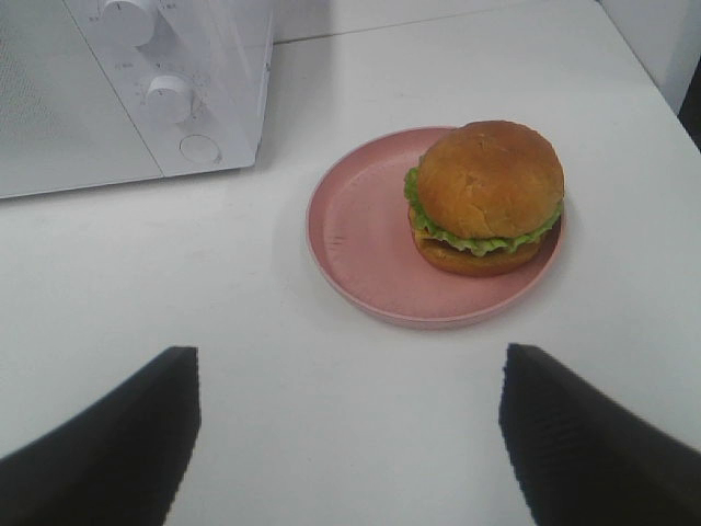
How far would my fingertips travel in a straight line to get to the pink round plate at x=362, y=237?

The fingertips are 34.9 cm from the pink round plate at x=362, y=237.

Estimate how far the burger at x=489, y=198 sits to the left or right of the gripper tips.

It's 9.6 cm right.

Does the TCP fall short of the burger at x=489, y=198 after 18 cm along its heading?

yes

